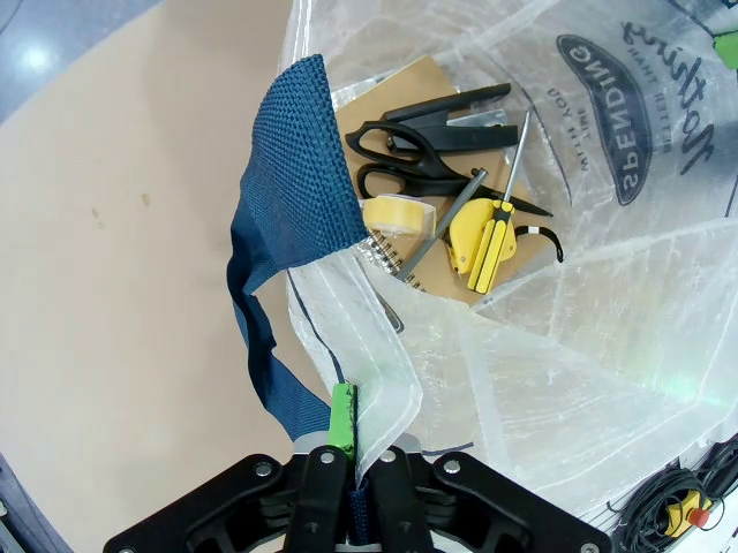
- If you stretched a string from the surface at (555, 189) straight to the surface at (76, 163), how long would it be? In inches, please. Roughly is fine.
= 19
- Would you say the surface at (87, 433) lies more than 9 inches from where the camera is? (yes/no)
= yes
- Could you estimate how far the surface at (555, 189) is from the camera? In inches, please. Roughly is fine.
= 15
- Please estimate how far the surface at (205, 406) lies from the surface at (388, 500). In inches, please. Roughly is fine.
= 13
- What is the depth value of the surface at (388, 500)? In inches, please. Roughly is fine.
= 3
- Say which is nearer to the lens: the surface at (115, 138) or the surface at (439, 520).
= surface at (439, 520)
